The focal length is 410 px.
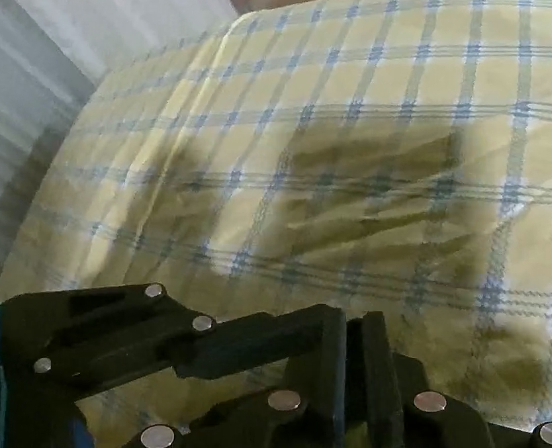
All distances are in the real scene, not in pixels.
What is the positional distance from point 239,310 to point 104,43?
435 millimetres

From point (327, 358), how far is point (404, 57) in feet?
0.59

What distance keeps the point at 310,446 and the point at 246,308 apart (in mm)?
118

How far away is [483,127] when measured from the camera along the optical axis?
0.542 ft

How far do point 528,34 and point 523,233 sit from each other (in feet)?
0.40

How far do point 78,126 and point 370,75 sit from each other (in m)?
0.34

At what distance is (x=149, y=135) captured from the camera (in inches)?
12.03

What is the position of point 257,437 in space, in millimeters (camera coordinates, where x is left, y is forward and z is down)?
(5, 70, 40)

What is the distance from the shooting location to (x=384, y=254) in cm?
16.3

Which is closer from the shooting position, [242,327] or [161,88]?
[242,327]

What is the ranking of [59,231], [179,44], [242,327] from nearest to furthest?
[242,327], [59,231], [179,44]

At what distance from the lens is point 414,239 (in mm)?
159

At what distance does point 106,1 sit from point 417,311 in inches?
20.13

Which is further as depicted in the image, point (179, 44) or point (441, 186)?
point (179, 44)

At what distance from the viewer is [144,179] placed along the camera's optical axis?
28.0 centimetres

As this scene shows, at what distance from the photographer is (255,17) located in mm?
311

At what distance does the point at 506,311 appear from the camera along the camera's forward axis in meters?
0.13

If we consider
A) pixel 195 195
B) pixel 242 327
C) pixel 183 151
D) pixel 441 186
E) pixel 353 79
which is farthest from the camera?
pixel 183 151

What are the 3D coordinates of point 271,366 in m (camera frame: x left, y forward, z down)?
(0.003, 0.166, 0.060)

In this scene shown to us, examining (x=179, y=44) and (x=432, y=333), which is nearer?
(x=432, y=333)

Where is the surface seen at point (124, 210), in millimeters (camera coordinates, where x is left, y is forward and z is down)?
(109, 277, -9)

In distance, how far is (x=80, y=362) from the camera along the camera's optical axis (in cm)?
11.9

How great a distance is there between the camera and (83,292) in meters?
0.15
